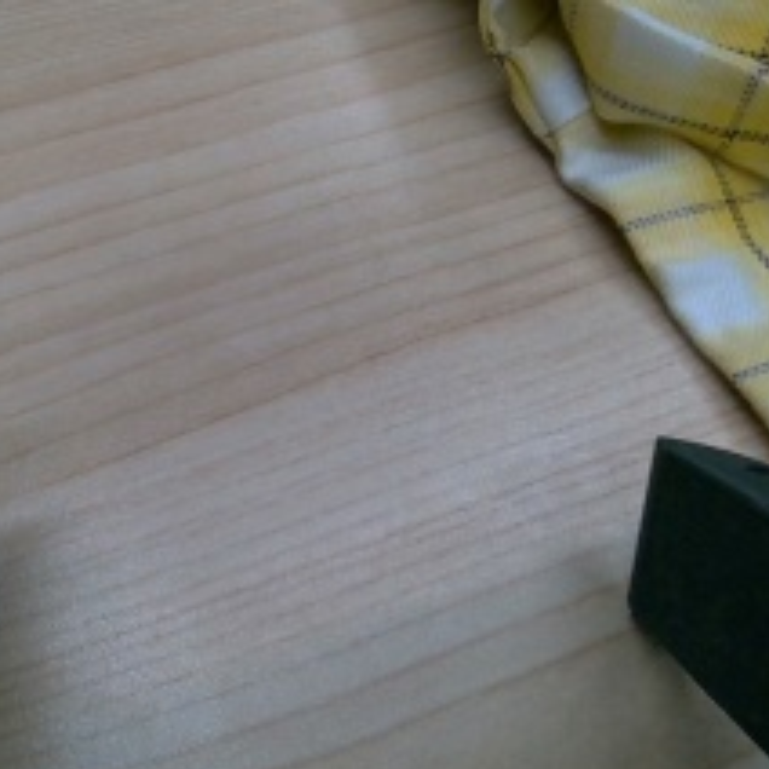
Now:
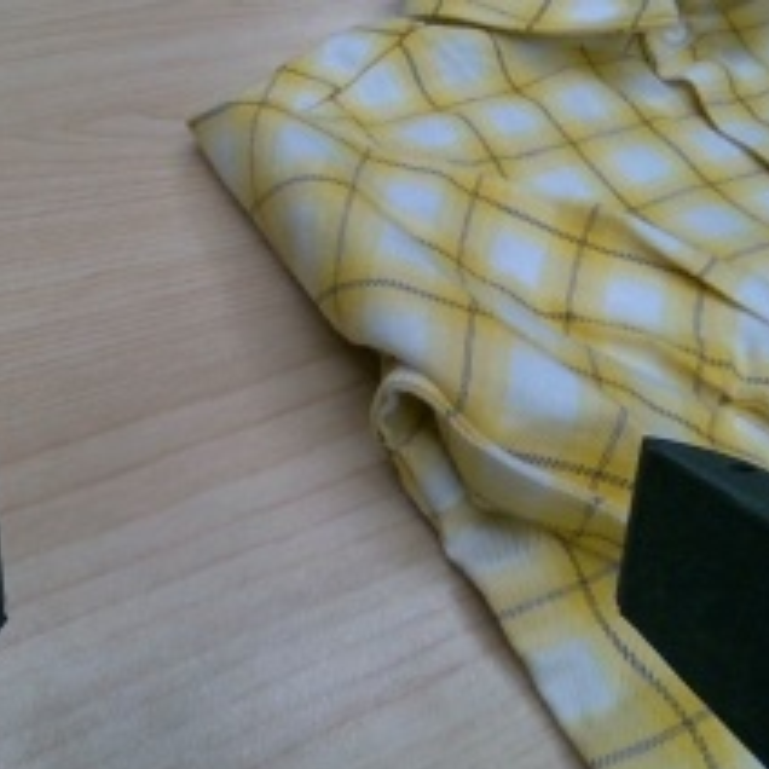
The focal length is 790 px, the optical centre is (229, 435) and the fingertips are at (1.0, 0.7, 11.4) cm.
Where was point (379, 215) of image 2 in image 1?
out of view
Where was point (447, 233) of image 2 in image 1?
out of view
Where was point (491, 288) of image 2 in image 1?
out of view
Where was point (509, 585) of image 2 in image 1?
[639, 195]
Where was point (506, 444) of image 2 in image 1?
[646, 15]
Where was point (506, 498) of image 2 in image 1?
[640, 87]
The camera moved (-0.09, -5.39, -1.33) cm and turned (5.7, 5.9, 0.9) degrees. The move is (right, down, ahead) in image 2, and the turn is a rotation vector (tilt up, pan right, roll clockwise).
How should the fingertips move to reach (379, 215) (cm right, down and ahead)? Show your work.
Same point in image 1: out of view, so can't triangulate
Estimated depth: about 17.1 cm
Right of the camera = (x - centre x) * depth / focal length = (379 - 229) * 17.1 / 790 = 3.2 cm
Down from the camera = (y - centre y) * depth / focal length = (215 - 435) * 17.1 / 790 = -4.8 cm
From the fingertips = (right, down, depth) - fingertips = (3.2, -4.8, 17.1) - (1.0, 0.7, 11.4) = (2.2, -5.5, 5.7) cm
Between the fingers? no
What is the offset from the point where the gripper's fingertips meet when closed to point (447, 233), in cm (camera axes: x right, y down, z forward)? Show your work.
Same point in image 1: out of view, so can't triangulate
Estimated depth: about 18.6 cm
Right of the camera = (x - centre x) * depth / focal length = (447 - 229) * 18.6 / 790 = 5.1 cm
Down from the camera = (y - centre y) * depth / focal length = (233 - 435) * 18.6 / 790 = -4.8 cm
From the fingertips = (right, down, depth) - fingertips = (5.1, -4.8, 18.6) - (1.0, 0.7, 11.4) = (4.1, -5.5, 7.2) cm
Between the fingers? no
